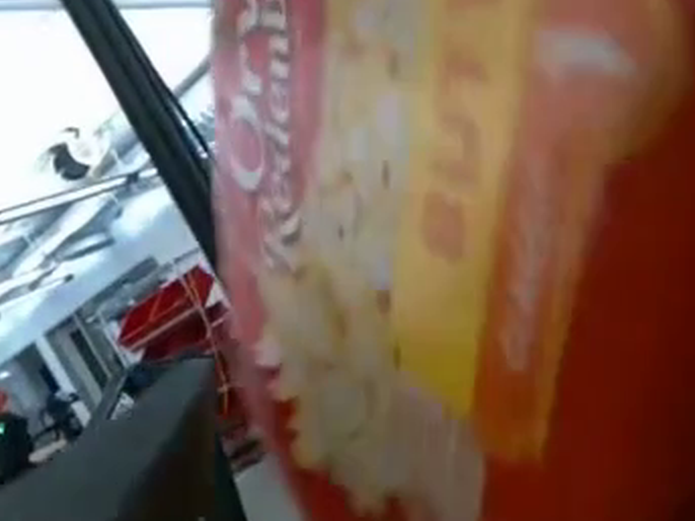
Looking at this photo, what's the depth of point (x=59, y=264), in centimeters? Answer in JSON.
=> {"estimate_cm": 400.4}
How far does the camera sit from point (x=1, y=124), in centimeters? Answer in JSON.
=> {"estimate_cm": 341.1}
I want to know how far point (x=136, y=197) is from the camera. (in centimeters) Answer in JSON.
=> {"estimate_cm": 407.4}
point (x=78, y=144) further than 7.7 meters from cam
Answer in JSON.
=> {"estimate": false}
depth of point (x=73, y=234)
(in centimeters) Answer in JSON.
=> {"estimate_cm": 405.8}
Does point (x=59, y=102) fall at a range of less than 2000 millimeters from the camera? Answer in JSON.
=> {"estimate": false}
